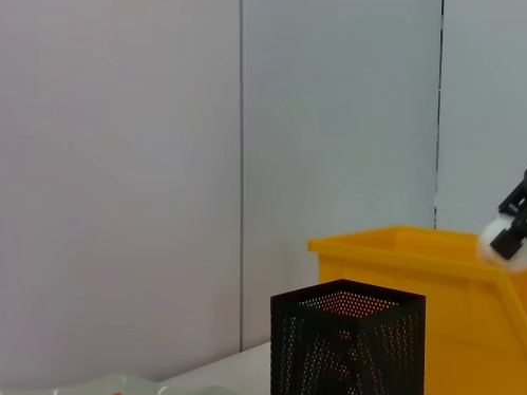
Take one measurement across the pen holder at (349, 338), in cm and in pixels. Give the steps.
Real span ≈ 9.7 cm
Edge pixels: (271, 367), (424, 367)
Span in pixels = 424 - 271 = 153 px
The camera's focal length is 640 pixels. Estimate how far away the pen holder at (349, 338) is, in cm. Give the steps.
Depth = focal length · real span / span in pixels = 640 · 9.7 / 153 = 40.6 cm
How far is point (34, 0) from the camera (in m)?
0.456
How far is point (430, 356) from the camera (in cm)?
50.2
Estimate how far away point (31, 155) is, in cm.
46.3
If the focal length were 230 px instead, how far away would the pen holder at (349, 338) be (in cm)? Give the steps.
Depth = focal length · real span / span in pixels = 230 · 9.7 / 153 = 14.6 cm
